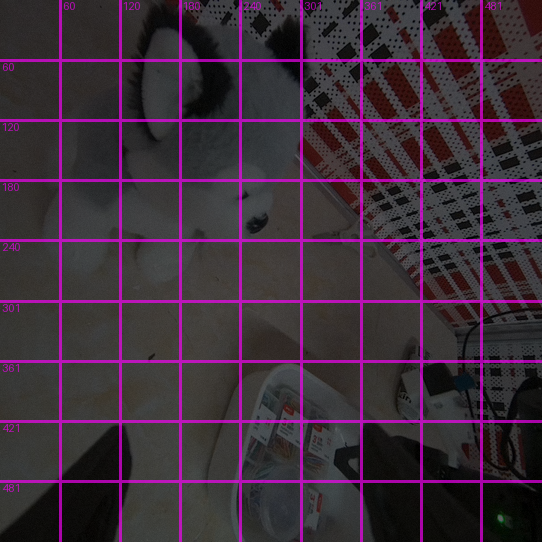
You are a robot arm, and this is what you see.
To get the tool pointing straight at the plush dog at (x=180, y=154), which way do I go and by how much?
left 3.2 centimeters, up 6.6 centimeters

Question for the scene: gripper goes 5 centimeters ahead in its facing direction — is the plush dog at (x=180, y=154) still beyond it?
yes

